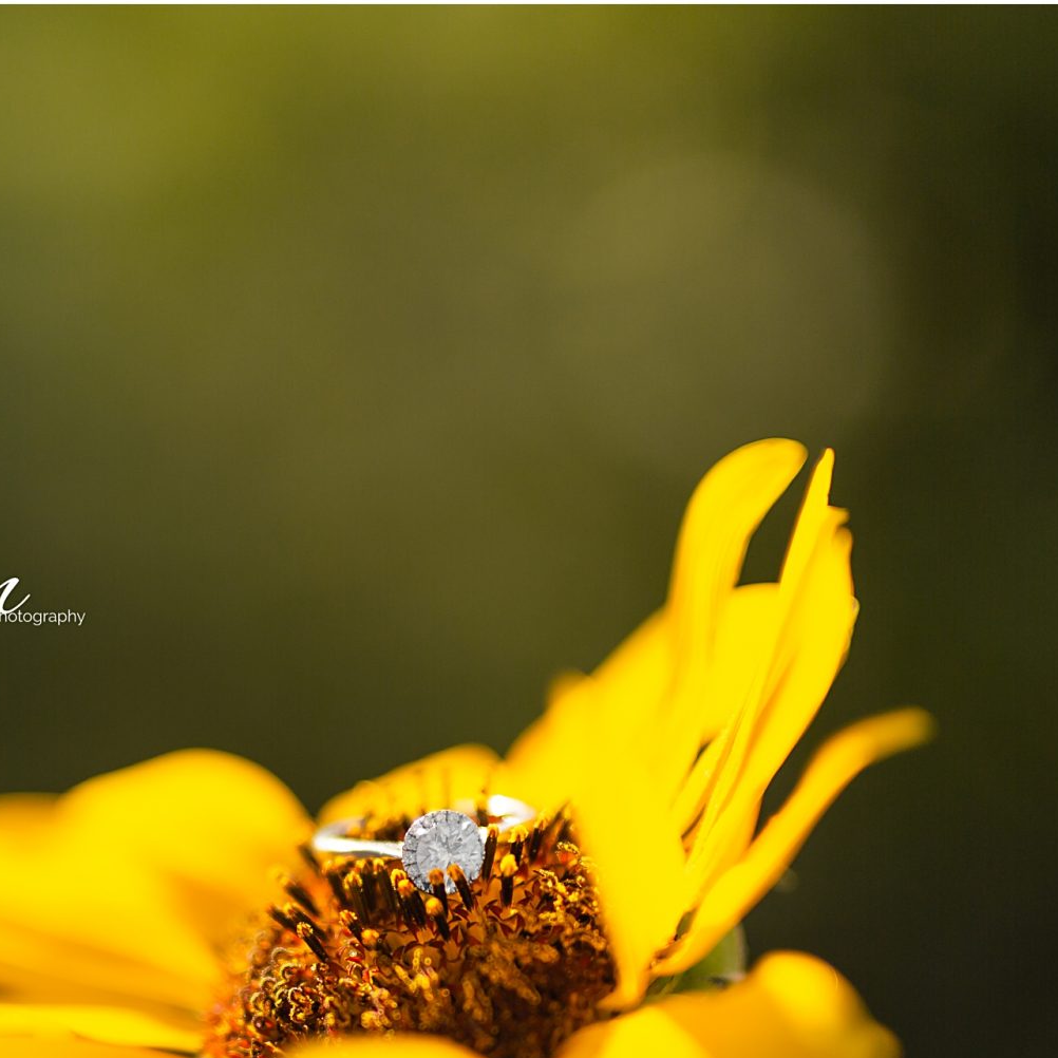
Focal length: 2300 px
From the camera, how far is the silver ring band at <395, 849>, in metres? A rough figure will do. It's about 0.19 metres away.
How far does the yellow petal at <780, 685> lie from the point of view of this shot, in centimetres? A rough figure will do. Approximately 17 centimetres.
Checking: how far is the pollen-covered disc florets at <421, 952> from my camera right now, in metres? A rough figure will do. Maybe 0.19 metres.
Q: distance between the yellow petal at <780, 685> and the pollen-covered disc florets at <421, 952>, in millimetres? Estimated: 40 millimetres.
